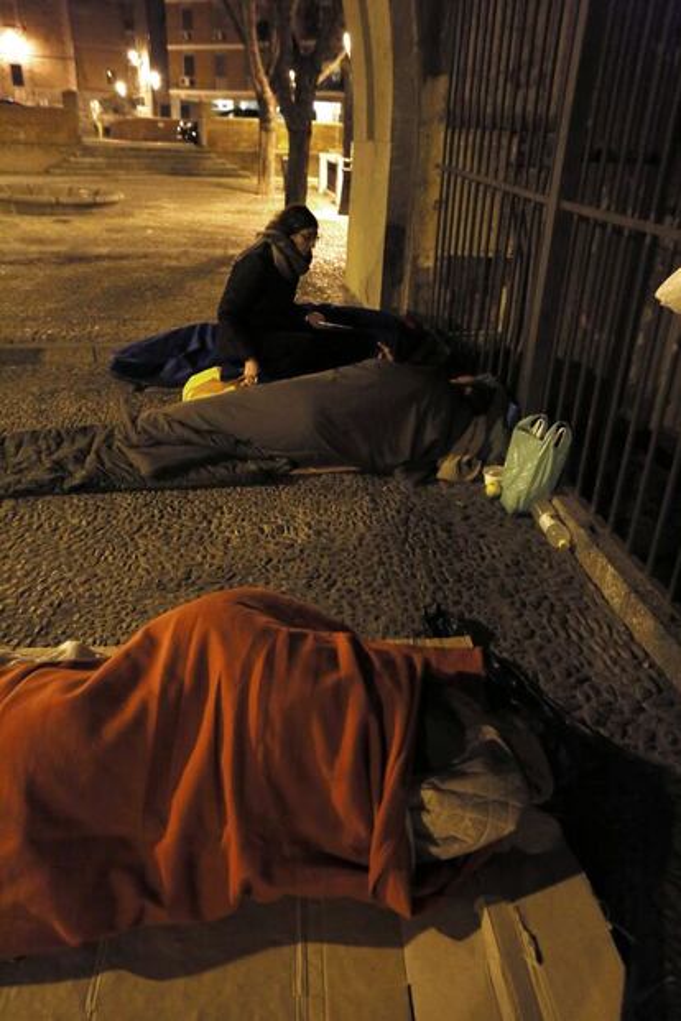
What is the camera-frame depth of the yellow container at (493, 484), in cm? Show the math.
Edges: (493, 465), (490, 498)
Real span parallel to the image plane ≈ 16.2 cm
Apparent span = √((493 - 490)² + (498 - 465)²) = 33 px
Focal length ≈ 740 px
Depth = focal length · real span / apparent span = 740 · 16.2 / 33 = 363.3 cm
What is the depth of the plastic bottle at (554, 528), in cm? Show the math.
Edges: (537, 503), (567, 550)
Real span parallel to the image plane ≈ 24.2 cm
Apparent span = √((567 - 537)² + (550 - 503)²) = 56 px
Depth = focal length · real span / apparent span = 740 · 24.2 / 56 = 319.8 cm
